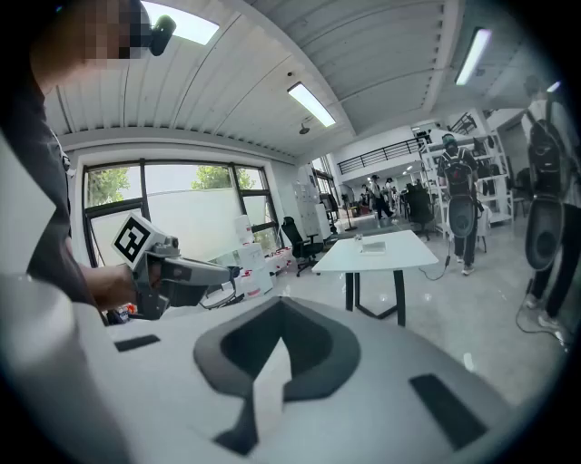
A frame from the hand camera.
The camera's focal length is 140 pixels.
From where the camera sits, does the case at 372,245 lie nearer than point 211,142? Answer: Yes
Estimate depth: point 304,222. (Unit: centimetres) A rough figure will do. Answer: 313 cm
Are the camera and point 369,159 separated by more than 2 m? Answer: Yes
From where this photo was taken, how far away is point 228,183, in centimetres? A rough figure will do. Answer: 267 cm
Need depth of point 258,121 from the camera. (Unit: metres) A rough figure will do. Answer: 2.00 m
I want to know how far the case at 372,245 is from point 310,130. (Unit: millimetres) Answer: 2953 mm
